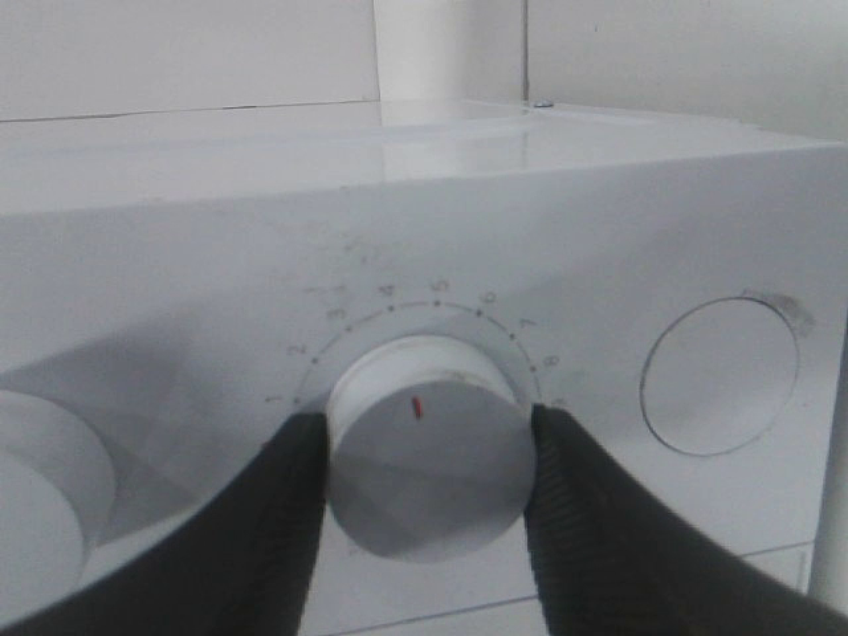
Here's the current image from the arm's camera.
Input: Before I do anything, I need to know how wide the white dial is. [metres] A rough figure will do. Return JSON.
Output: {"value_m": 0.03}
